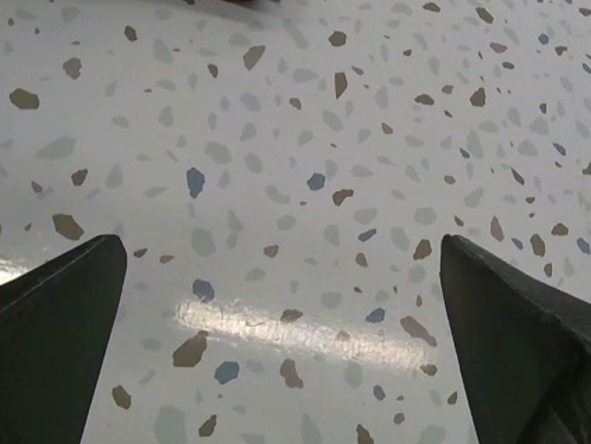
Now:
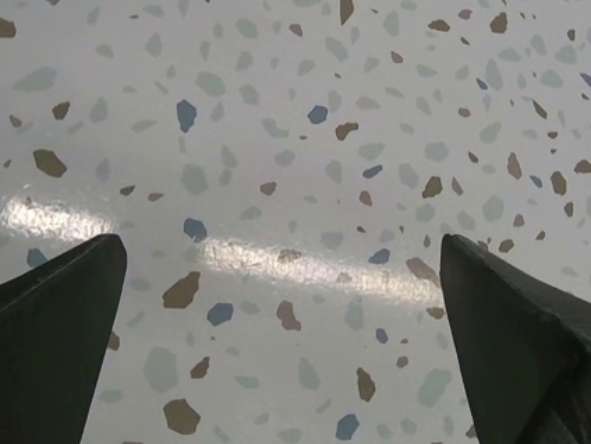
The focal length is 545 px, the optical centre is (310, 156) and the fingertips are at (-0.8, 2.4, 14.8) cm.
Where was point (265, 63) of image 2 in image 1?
[268, 134]
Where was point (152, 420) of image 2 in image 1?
out of view
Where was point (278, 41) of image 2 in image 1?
[279, 113]
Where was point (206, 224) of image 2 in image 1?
[214, 284]
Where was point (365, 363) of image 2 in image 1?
[364, 420]
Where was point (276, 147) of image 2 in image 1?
[278, 212]
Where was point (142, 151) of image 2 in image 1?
[155, 215]
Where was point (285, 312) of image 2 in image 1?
[287, 370]
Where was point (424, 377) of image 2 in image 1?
[420, 434]
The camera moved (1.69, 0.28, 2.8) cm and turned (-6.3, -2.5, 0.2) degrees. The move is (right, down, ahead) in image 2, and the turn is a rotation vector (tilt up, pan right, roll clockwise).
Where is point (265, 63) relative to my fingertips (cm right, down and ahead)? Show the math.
Match in image 1: (268, 134)
Lens distortion: small
With the camera's turn undone = (268, 134) rotated by (6.3, 2.5, -0.2) degrees = (291, 74)
Shift in x = 291 - 265 = 26 px
Pixels from centre = 291 - 310 = -19 px
Depth = (focal length × move right - pixels from centre × move ahead) / shift = (545 × 1.69 - (-19) × 2.8) / 26 = (921.05 - (-53.2)) / 26 = 974.25 / 26 = 37.5 cm
Right of the camera = (x - centre x) × depth / focal length = (265 - 310) × 37.5 / 545 = -3.1 cm
Down from the camera = (y - centre y) × depth / focal length = (63 - 156) × 37.5 / 545 = -6.4 cm
Offset = (right, down, depth) - fingertips = (-3.1, -6.4, 37.5) - (-0.8, 2.4, 14.8) = (-2.3, -8.8, 22.7) cm
Is that point where the fingertips would close? no
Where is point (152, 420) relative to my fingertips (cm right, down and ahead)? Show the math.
Match in image 1: out of view, so can't triangulate
Estimated depth ≈ 29.0 cm
Right of the camera ≈ -8.5 cm
Down from the camera ≈ 14.2 cm
Offset = (right, down, depth) - fingertips = (-8.5, 14.2, 29.0) - (-0.8, 2.4, 14.8) = (-7.7, 11.8, 14.2) cm
Is that point where the fingertips would close? no
